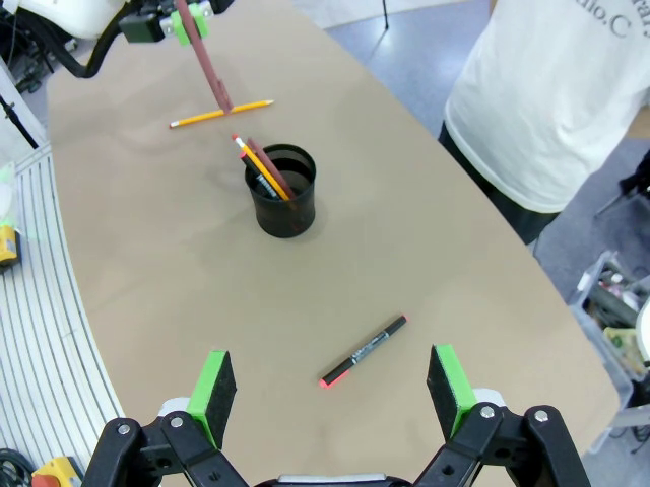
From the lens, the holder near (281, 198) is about 17.5 inches away.
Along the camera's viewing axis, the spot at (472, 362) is 17.1 inches out.
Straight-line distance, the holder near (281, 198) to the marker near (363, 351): 8.3 inches.
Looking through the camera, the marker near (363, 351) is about 16.8 inches away.
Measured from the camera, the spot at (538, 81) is 18.6 inches away.
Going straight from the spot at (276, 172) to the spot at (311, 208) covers 2.6 inches.
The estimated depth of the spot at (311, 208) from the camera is 18.3 inches.
